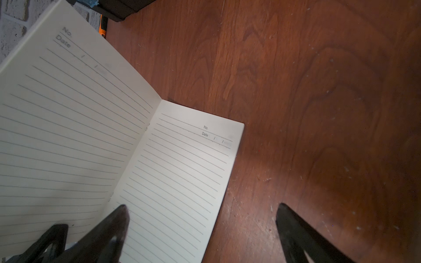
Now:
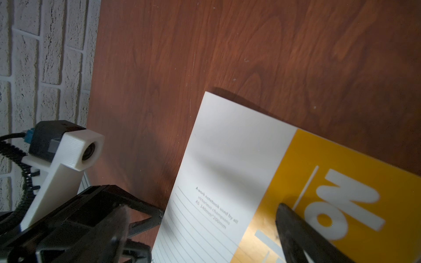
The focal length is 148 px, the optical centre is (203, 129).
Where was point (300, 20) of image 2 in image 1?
[210, 79]
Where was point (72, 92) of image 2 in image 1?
hidden
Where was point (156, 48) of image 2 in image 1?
hidden
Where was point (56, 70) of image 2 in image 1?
hidden
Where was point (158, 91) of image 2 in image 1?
hidden
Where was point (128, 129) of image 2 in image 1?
hidden
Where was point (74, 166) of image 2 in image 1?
moved
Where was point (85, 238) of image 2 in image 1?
on the gripper
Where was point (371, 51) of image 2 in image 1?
[235, 95]
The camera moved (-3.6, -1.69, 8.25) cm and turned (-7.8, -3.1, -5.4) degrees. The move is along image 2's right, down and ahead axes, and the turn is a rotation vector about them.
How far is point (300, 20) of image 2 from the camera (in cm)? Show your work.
Same point in image 1: (210, 79)
Lens distortion: small, but non-square pixels can throw off triangulation
Estimated depth ≈ 9.4 cm
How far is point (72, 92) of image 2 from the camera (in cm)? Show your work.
Same point in image 1: hidden, so can't triangulate
Estimated depth ≈ 46.2 cm
